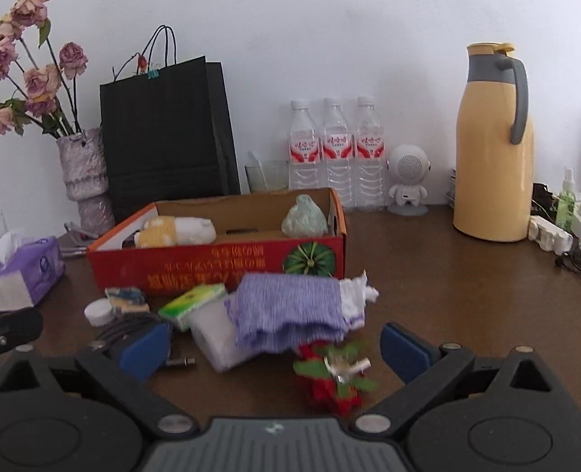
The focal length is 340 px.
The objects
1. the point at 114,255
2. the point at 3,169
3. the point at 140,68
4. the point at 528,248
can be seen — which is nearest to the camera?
the point at 114,255

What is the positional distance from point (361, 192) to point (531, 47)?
546 millimetres

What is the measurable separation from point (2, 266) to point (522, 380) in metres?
0.568

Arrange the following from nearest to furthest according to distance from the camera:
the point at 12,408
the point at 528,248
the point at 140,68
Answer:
the point at 12,408 → the point at 528,248 → the point at 140,68

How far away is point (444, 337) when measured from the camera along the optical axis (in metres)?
0.284

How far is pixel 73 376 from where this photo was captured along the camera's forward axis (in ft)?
0.230

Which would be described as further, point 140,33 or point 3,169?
point 3,169

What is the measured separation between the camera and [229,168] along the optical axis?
0.639 metres

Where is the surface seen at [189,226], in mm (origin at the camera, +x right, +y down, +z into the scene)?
(-162, -15, 525)

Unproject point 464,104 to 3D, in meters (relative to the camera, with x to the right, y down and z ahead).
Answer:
(0.281, -0.213, 0.461)

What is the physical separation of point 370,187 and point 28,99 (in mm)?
705

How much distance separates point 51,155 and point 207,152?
521mm

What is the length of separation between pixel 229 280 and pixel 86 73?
2.193 ft

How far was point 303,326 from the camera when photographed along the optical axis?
241 mm

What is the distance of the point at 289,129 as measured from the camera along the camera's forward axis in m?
0.626

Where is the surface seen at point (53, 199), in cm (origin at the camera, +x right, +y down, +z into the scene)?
(-66.0, -10.7, 76.8)

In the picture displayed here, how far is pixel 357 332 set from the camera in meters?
0.311

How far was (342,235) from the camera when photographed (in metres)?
0.357

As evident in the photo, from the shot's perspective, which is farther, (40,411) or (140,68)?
(140,68)

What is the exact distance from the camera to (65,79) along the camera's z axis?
23.24 inches

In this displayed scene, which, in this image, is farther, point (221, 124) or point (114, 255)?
point (221, 124)

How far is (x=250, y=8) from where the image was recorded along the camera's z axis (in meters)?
0.572

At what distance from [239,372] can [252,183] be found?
45.3 centimetres
